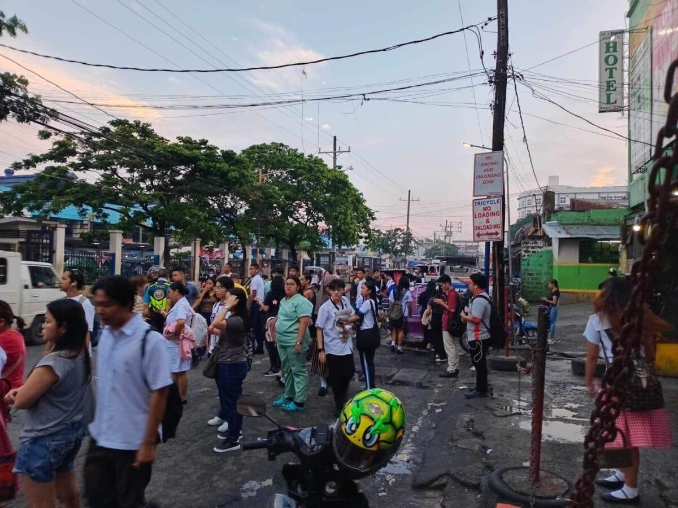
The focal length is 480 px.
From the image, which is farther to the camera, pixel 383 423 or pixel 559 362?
pixel 559 362

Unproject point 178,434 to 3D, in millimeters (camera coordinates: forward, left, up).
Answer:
(5211, 1742, -1963)

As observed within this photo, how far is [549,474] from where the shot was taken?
3729 mm

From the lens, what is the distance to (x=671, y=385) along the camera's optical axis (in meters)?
7.04

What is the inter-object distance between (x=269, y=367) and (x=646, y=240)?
7758 millimetres

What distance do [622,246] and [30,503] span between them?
669 inches

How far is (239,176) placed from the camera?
22.2 meters

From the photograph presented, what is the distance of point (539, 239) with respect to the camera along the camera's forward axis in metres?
23.1

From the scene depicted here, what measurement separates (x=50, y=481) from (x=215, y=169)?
19.8 metres

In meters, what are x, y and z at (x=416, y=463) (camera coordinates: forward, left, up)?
(4.71, -0.76, -2.05)

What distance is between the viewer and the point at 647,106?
436 inches

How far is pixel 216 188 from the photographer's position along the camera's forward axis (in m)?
22.3

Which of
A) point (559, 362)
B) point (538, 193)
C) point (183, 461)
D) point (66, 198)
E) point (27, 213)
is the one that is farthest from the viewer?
point (538, 193)

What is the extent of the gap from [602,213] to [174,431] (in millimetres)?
22163

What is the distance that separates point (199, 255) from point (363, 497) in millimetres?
22582

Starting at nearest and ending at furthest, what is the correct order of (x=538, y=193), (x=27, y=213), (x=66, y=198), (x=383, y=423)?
(x=383, y=423) < (x=66, y=198) < (x=27, y=213) < (x=538, y=193)

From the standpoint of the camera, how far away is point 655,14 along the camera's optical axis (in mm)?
10492

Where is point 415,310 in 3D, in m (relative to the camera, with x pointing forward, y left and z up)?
(11.10, -1.77, -1.31)

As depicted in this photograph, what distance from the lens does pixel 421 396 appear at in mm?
6988

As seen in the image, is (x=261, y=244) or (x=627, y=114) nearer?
(x=627, y=114)

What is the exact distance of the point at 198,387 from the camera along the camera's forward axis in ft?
23.3

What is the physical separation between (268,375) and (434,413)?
2.88m

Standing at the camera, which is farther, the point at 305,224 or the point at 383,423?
the point at 305,224
